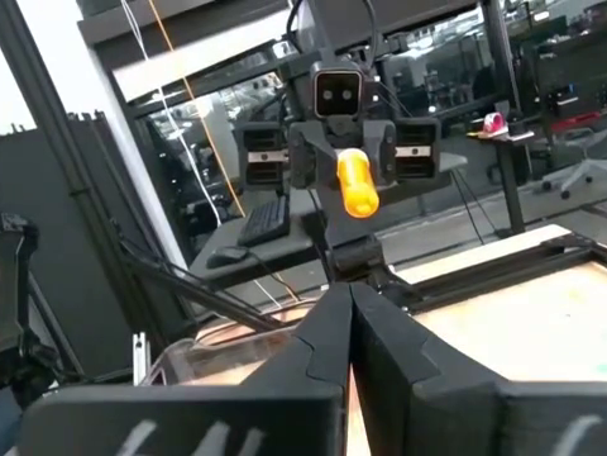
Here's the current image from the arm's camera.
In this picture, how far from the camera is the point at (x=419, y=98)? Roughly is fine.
3.5 m
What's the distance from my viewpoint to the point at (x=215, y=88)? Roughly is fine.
3.7 m
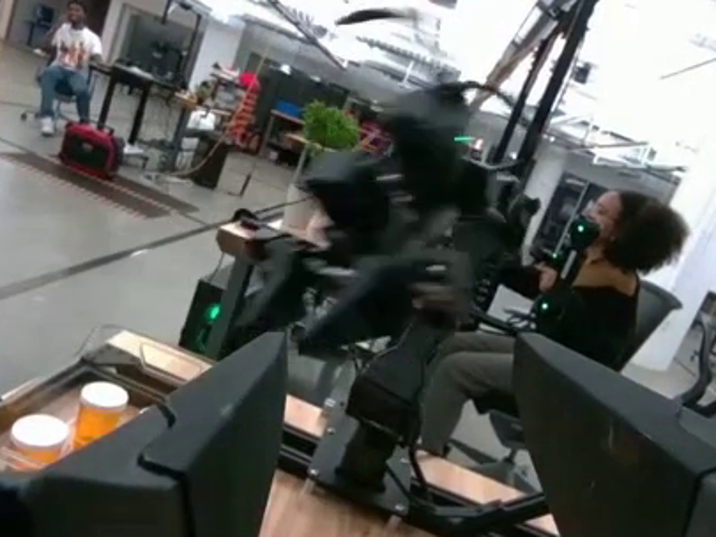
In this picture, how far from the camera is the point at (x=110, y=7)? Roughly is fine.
5.3 m
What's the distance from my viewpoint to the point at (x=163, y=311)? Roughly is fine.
3.1 m
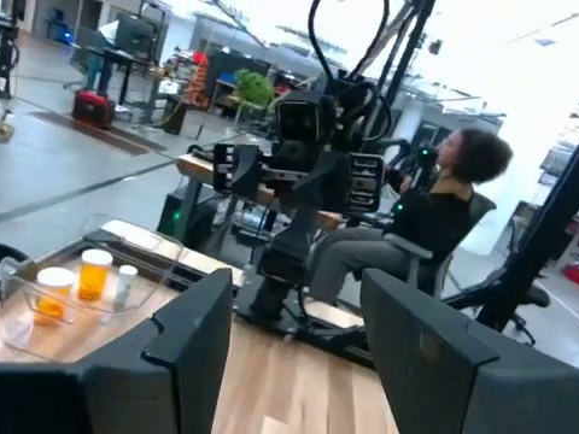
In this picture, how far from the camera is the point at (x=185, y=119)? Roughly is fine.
5.4 m
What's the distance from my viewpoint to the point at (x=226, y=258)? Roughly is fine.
2.6 m
